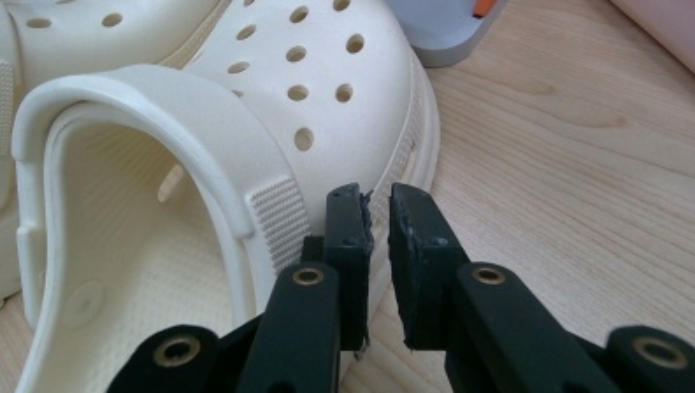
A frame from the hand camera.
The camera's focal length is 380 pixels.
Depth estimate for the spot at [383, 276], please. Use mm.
152mm
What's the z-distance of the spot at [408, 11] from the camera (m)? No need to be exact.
0.21m
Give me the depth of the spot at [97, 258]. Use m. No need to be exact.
0.14m
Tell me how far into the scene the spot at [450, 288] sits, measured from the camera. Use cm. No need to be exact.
8cm
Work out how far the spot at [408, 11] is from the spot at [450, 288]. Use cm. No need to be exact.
19cm
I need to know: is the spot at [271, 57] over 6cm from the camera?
yes
